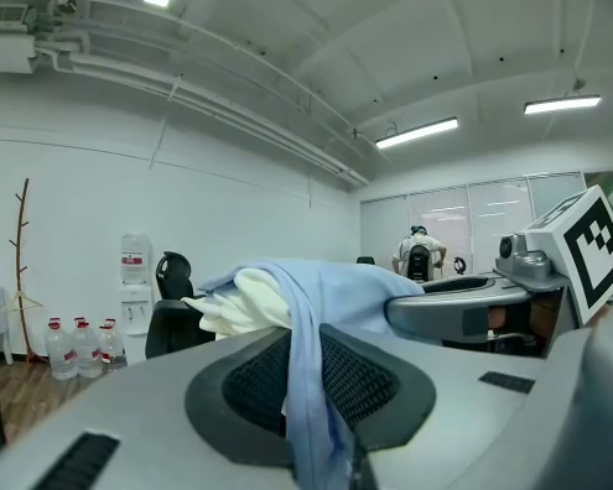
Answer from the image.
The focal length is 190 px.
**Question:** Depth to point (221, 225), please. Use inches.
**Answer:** 83 in

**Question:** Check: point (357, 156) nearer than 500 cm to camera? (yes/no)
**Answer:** Yes

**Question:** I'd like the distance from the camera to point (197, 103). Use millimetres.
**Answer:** 1445 mm

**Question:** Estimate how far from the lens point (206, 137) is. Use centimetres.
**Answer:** 193 cm

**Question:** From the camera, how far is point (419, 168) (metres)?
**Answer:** 3.12 m

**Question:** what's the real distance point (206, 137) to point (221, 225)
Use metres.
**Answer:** 1.13 m

